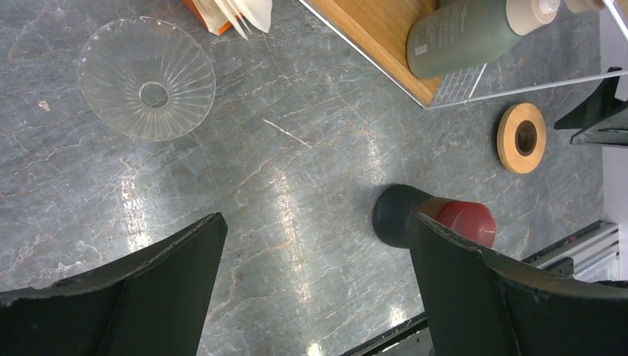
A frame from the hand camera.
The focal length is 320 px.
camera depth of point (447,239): 0.11 meters
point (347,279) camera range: 0.44 meters
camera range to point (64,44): 0.29 meters
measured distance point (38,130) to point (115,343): 0.31 meters
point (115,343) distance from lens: 0.07 meters
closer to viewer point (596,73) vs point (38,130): Point (38,130)
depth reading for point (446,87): 0.45 meters
